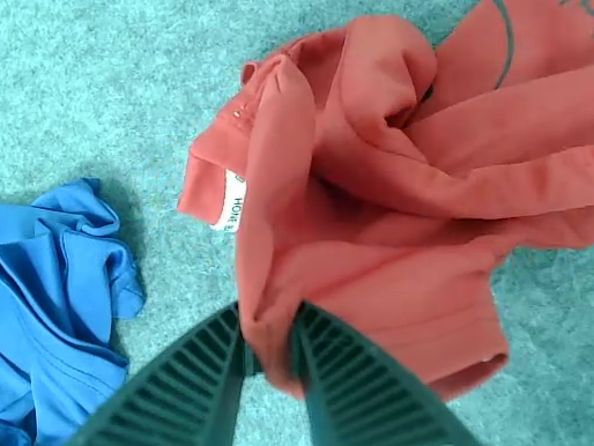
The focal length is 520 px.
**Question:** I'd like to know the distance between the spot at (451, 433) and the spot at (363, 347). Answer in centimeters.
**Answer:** It's about 2.7 centimeters.

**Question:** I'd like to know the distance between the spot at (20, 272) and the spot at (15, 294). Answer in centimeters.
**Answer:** It's about 2.2 centimeters.

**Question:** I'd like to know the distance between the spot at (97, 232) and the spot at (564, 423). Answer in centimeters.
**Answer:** It's about 26.3 centimeters.

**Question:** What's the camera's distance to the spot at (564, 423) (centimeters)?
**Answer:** It's roughly 26.3 centimeters from the lens.

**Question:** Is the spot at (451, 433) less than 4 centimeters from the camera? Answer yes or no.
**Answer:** No

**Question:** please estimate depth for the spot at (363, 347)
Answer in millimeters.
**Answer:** I'd estimate 108 millimeters.

